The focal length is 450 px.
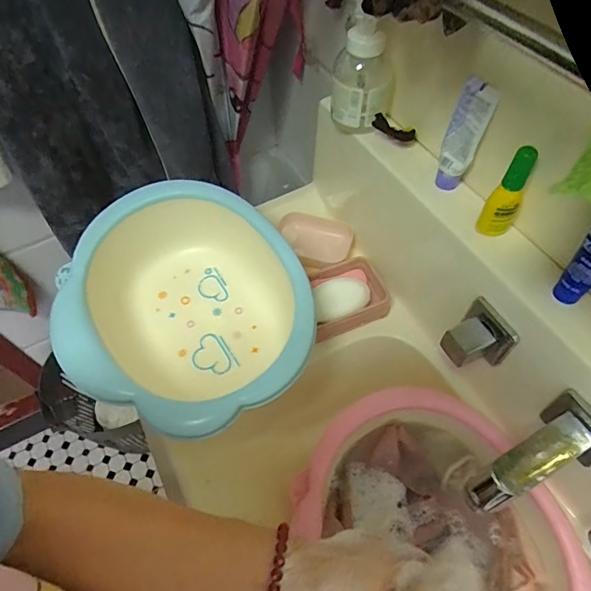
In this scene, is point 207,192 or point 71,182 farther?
point 71,182

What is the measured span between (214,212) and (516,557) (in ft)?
1.752

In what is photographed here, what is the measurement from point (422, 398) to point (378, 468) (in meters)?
0.100

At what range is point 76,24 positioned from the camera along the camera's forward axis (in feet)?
1.991

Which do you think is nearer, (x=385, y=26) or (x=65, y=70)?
(x=385, y=26)

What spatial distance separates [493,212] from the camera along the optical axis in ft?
1.427

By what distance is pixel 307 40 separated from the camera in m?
0.706

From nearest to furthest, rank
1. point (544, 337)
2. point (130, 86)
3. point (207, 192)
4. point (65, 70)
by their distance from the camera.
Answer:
point (544, 337)
point (207, 192)
point (65, 70)
point (130, 86)

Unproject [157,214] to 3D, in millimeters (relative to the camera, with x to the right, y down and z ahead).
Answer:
(-179, -105, 586)

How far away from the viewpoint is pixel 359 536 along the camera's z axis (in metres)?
0.332

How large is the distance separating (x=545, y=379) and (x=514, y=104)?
305 millimetres

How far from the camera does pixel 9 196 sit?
0.872 m

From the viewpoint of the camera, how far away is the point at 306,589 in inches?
11.91

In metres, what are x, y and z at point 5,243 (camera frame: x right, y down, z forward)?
(-0.610, -0.109, 0.947)

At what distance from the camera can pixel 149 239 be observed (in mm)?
603

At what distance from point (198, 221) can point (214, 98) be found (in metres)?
0.317

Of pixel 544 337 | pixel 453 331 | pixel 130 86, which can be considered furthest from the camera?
pixel 130 86

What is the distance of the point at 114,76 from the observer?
70.8 centimetres

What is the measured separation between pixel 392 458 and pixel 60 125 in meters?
0.711

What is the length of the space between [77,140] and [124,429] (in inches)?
25.63

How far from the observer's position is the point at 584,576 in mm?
432

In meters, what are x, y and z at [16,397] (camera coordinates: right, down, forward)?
(-0.920, 0.336, 1.487)

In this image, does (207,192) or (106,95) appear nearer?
(207,192)
